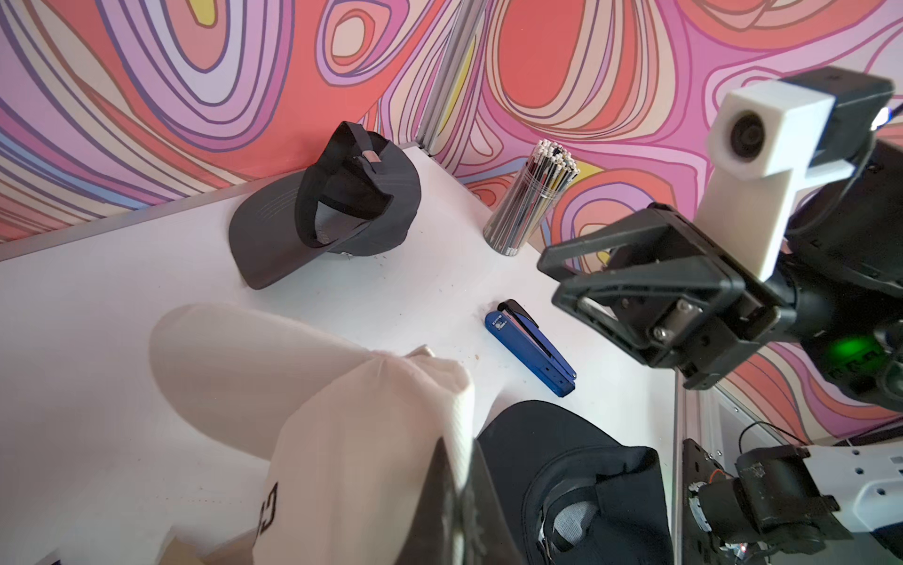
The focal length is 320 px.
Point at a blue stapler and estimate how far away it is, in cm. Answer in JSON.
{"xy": [512, 326], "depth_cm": 46.4}
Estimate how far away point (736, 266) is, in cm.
17.3
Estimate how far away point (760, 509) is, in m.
0.364
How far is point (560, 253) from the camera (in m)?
0.190
